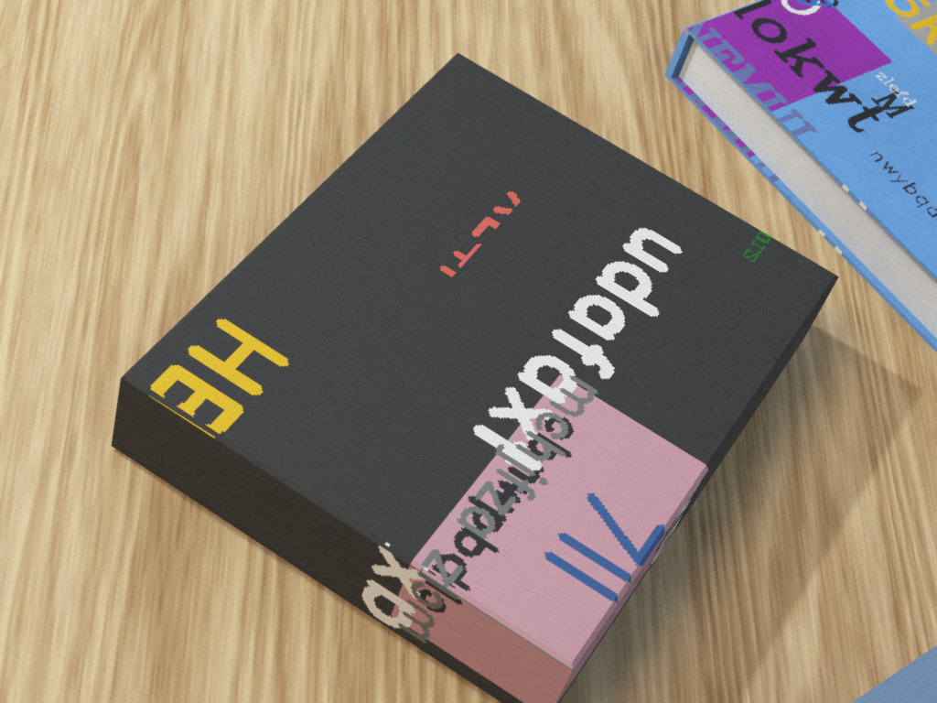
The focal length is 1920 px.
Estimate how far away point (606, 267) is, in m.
0.373
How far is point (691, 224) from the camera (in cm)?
38.6
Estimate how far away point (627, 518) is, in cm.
33.6
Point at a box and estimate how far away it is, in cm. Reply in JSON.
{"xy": [476, 378], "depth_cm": 34.8}
